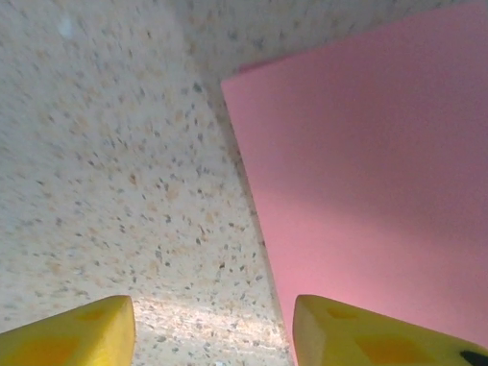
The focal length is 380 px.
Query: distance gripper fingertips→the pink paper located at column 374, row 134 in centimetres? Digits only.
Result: 10.0
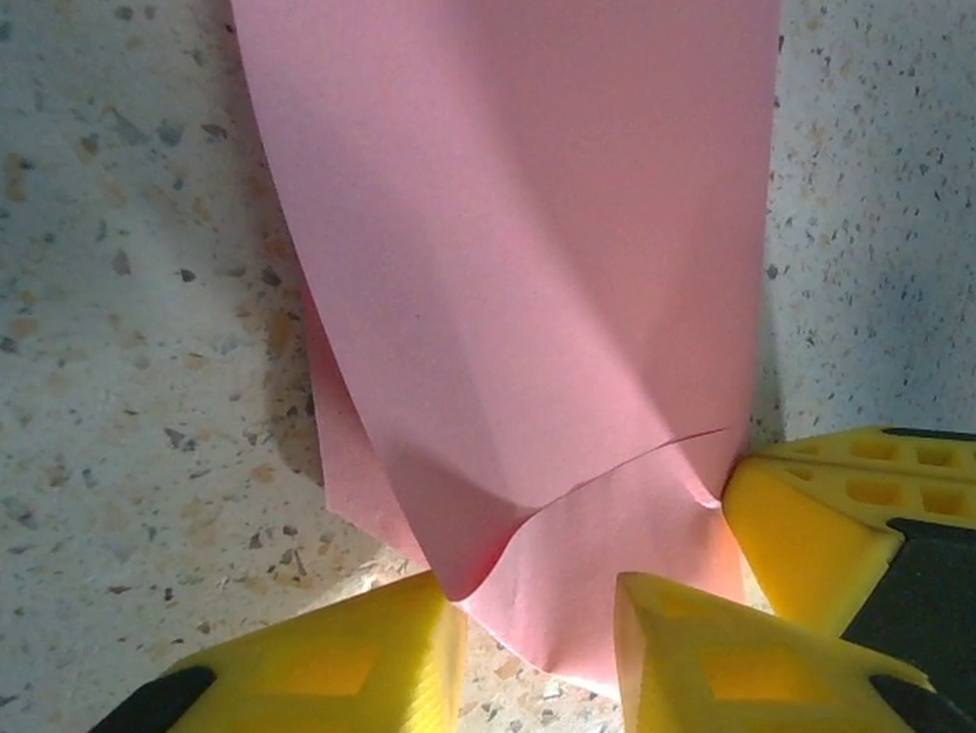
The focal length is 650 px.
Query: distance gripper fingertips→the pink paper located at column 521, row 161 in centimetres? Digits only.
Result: 6.9
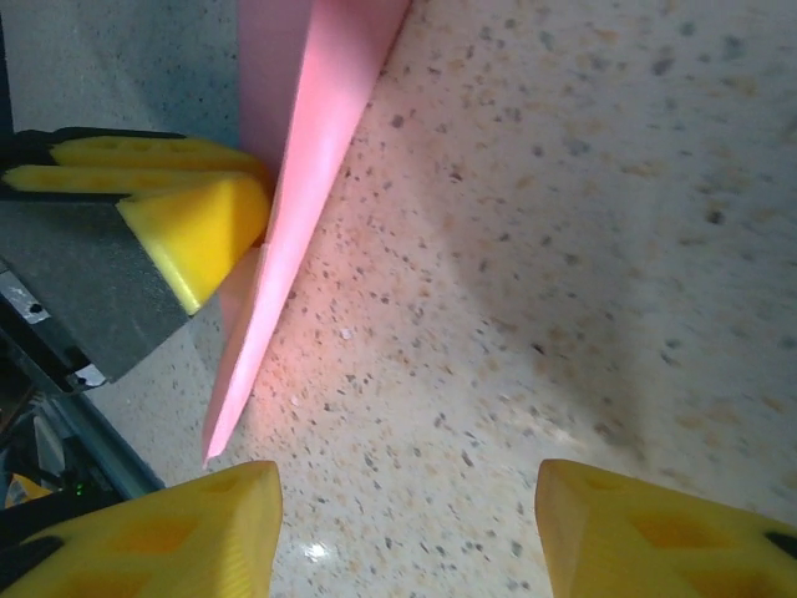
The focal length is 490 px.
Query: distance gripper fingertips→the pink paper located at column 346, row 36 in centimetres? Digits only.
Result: 10.0
